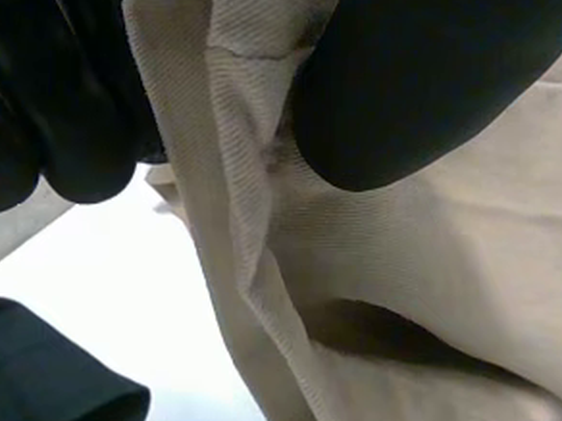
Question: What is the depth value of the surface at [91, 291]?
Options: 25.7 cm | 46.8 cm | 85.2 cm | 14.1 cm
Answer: 46.8 cm

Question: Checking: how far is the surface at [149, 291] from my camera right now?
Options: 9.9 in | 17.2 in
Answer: 17.2 in

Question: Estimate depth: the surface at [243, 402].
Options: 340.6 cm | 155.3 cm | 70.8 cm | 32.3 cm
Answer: 32.3 cm

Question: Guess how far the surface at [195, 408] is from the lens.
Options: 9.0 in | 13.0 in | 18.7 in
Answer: 13.0 in

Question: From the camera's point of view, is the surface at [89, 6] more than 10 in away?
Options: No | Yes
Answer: No

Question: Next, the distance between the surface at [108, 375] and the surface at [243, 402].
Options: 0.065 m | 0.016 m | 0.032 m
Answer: 0.065 m

